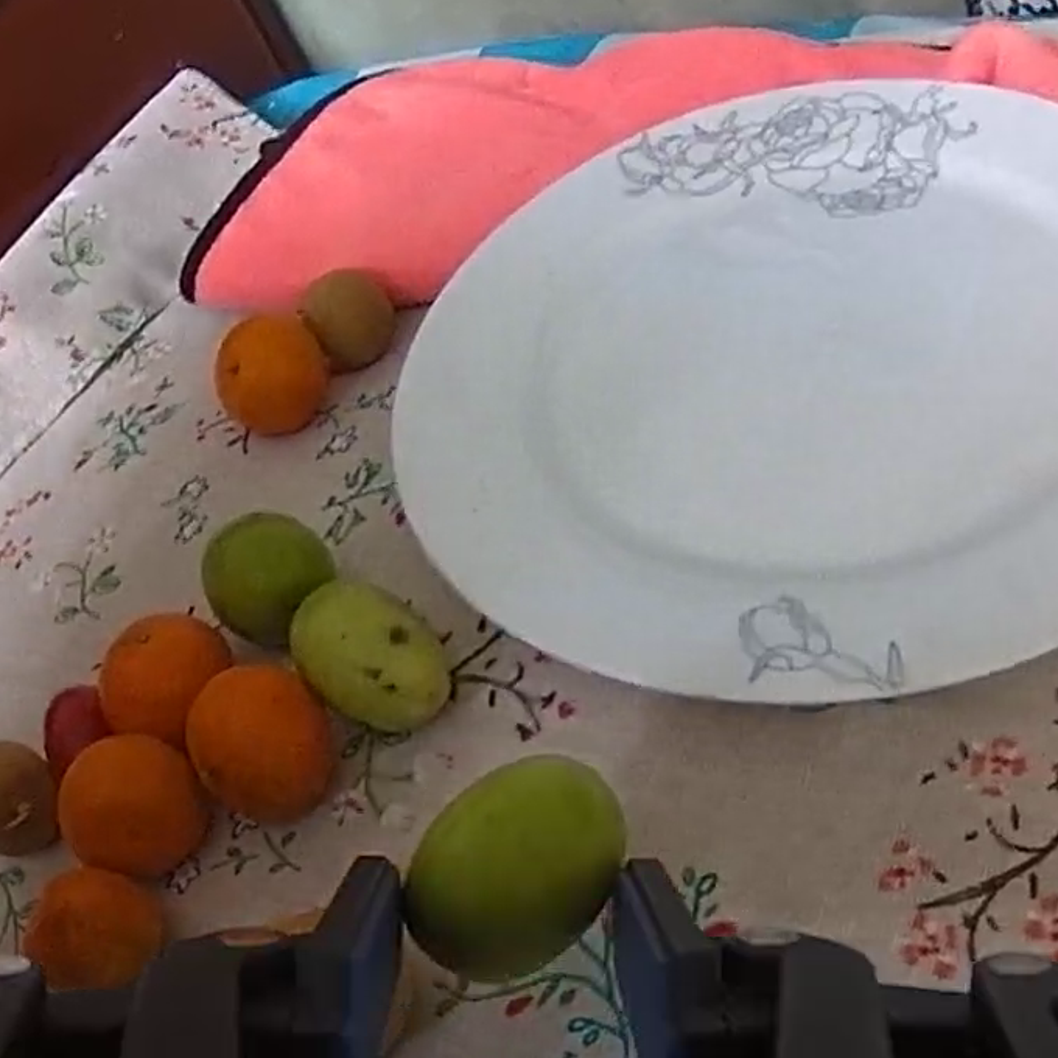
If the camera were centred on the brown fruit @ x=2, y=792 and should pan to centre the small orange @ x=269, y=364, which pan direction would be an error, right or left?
left

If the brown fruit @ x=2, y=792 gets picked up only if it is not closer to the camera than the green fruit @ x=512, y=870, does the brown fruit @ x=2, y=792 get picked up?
yes

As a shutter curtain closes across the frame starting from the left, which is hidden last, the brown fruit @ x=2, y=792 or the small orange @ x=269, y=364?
the small orange

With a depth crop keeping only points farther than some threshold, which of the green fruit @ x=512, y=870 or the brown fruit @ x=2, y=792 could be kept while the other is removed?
the brown fruit

